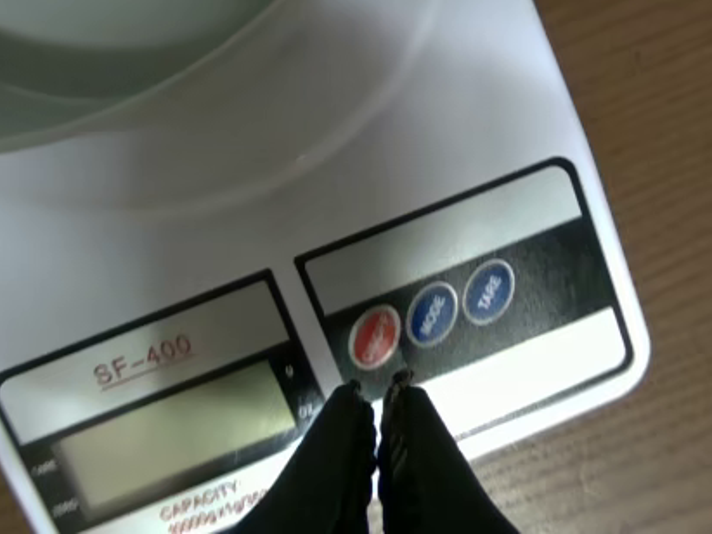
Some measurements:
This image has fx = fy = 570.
How far is the scale at (165, 299) to the red button at (373, 337), in mm? Digits only.
Answer: 48
the red button, width
Use mm. Digits only.
Answer: 11
Please report the distance between the lens and the red button. Use mm. Digits only.
Answer: 132
